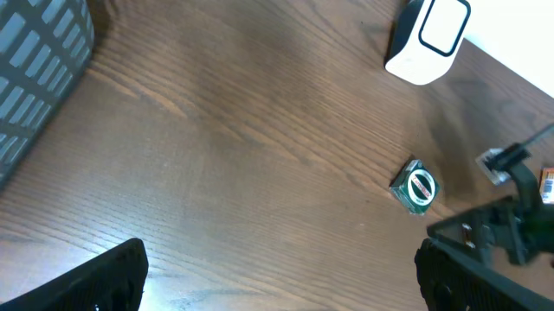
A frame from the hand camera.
How much must you move, and which ways, to put your fingers on the grey basket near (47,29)?
A) left by 0.166 m; down by 0.066 m; forward by 0.149 m
B) left by 0.166 m; up by 0.066 m; forward by 0.149 m
C) right by 0.166 m; up by 0.066 m; forward by 0.149 m
D) right by 0.166 m; down by 0.066 m; forward by 0.149 m
B
Quick one: lateral offset from the jaws to the round label?
A) left by 0.222 m
B) right by 0.222 m
B
Along the gripper's forward direction, how far do the fingertips have left to the round label?
A) 0.434 m
B) 0.220 m
C) 0.309 m
D) 0.156 m
C
